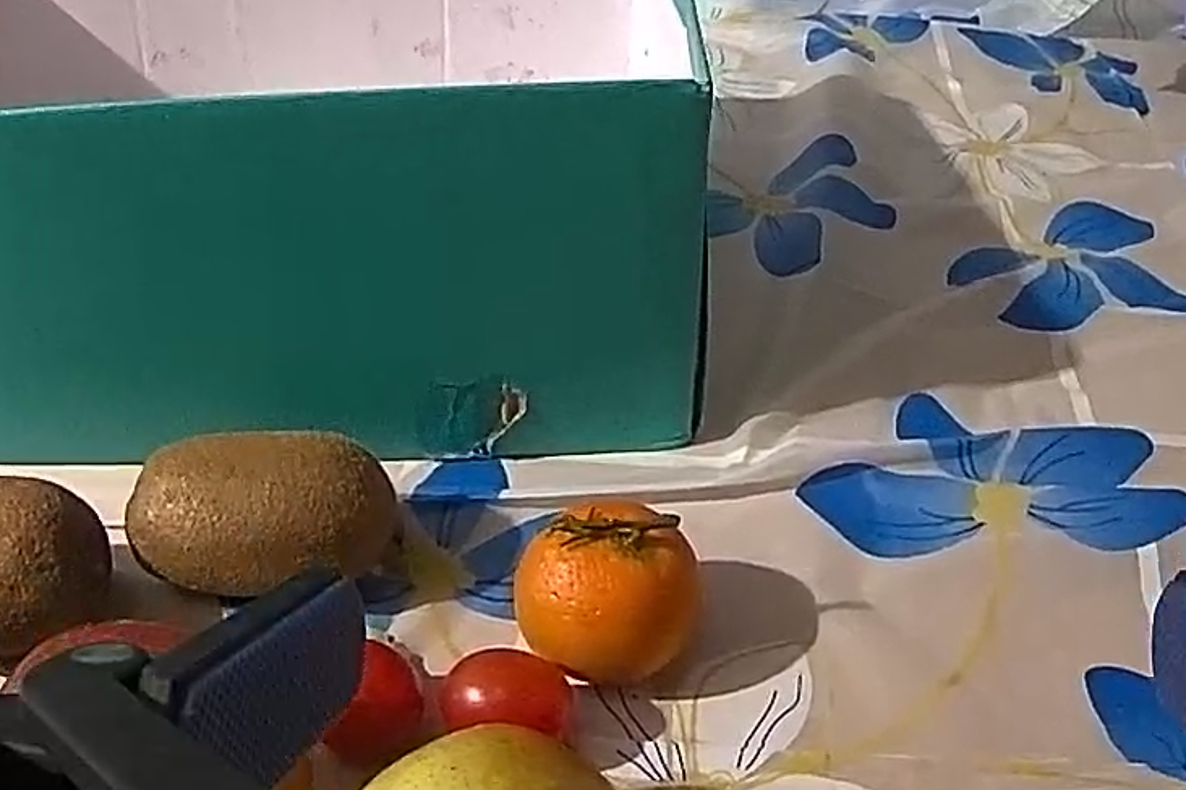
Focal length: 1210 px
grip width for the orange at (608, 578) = 1.6 inches
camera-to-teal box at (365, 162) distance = 10.5 inches
